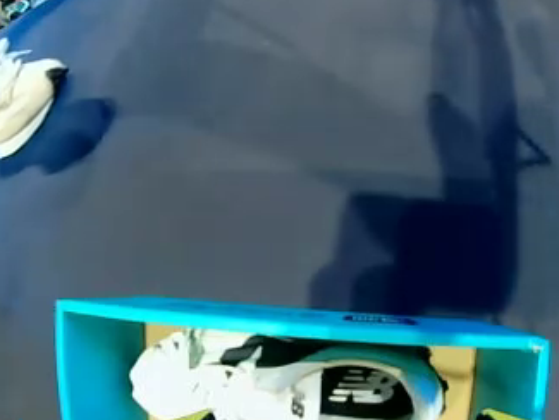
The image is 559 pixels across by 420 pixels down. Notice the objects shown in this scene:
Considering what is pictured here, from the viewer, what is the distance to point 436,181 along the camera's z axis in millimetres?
348

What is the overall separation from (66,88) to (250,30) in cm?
32.7

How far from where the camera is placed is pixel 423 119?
0.366 metres

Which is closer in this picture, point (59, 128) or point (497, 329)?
point (497, 329)

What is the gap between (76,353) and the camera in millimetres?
266

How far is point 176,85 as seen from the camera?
1.481 ft

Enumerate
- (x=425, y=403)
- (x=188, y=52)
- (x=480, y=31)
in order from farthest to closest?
(x=188, y=52) → (x=480, y=31) → (x=425, y=403)

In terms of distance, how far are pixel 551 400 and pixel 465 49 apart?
16.68 inches

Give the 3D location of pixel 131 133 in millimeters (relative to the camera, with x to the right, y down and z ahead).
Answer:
(-198, -107, 451)

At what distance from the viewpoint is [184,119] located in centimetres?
43.4

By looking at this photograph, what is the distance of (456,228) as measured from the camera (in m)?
0.333

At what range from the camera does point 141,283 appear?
399mm

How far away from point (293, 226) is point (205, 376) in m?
0.170

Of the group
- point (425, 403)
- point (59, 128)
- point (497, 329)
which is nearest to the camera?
point (425, 403)

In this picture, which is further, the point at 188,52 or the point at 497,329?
the point at 188,52

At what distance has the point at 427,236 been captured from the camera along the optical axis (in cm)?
33.8

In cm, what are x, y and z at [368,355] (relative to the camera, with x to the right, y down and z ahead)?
(6.3, 10.4, 24.1)

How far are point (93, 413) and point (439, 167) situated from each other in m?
0.422

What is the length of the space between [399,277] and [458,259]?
0.206 feet

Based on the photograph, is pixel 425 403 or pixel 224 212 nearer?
pixel 425 403

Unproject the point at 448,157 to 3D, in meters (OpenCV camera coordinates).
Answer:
(0.173, -0.060, 0.351)

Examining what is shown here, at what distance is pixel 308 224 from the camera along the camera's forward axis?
36.7 centimetres

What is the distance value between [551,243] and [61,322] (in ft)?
1.565
